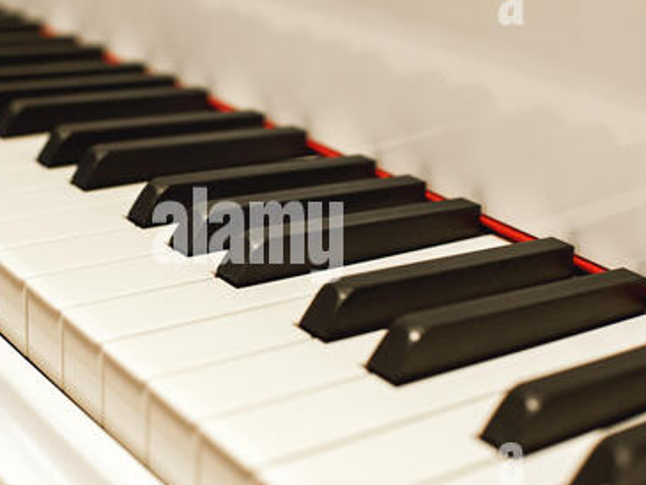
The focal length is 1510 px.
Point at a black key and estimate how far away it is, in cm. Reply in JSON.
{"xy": [432, 285], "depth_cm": 40.9}
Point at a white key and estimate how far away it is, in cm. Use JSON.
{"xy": [193, 337], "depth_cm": 39.3}
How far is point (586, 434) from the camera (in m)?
0.359
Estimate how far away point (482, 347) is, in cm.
38.6
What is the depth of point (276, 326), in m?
0.400
